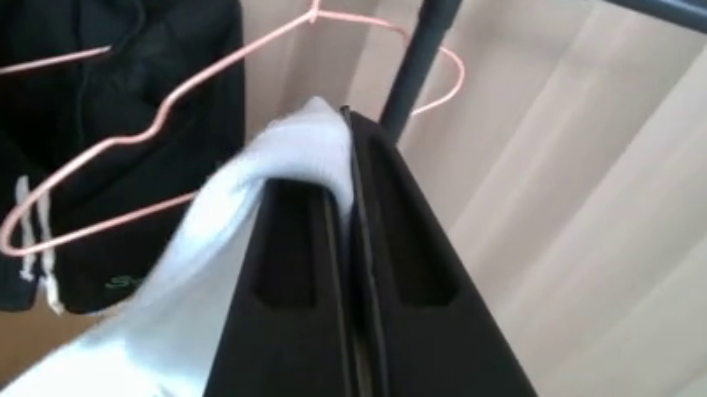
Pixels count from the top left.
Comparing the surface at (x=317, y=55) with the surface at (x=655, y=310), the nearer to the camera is the surface at (x=317, y=55).
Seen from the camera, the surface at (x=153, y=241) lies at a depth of 69.4 centimeters.
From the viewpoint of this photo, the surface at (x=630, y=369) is 122.5 centimeters away.
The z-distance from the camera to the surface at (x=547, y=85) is 85.1 centimeters.
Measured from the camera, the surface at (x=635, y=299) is 108.2 centimeters away.
